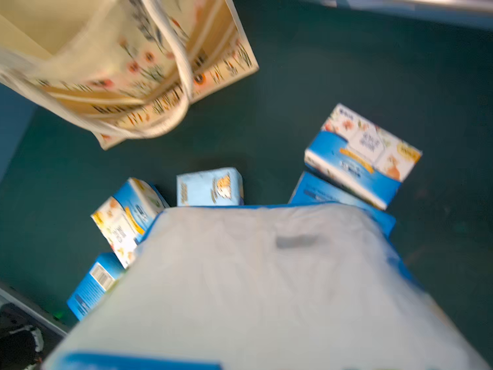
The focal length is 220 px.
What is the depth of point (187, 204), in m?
0.354
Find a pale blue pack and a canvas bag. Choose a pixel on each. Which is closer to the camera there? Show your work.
Pale blue pack: pixel (213, 186), depth ~ 35.1 cm
Canvas bag: pixel (115, 63), depth ~ 25.6 cm
Compare the depths: 25.6 < 35.1
Closer: canvas bag
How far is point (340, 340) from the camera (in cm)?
6.3
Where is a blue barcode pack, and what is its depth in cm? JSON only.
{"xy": [106, 272], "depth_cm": 34.7}
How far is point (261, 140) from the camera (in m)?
0.413
